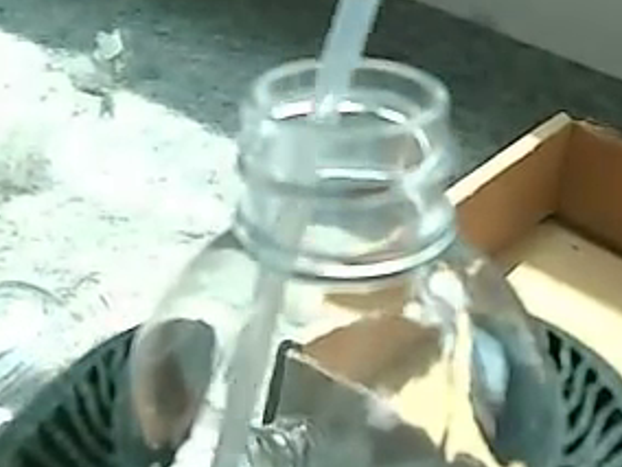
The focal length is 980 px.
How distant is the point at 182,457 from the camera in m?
0.101

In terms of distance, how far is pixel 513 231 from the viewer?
332mm

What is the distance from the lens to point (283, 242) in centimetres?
10.2

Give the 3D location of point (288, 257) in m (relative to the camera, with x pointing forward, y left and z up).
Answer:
(0.102, 0.002, -0.002)

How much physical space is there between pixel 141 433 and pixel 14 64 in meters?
0.322

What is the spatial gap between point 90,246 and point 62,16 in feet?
0.513

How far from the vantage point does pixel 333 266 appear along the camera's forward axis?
0.333 ft

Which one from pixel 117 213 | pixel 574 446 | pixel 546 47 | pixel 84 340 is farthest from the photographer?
pixel 546 47

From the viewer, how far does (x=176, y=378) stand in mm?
104

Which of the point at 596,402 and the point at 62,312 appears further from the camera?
the point at 62,312

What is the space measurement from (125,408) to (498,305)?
41mm

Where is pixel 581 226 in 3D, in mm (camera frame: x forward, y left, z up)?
(348, -96, 2)

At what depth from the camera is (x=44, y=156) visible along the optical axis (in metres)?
0.352

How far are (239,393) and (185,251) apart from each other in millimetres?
224

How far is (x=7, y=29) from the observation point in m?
0.418

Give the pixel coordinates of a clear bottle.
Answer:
(338, 338)

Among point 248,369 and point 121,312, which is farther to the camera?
point 121,312

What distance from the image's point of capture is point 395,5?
0.487 meters
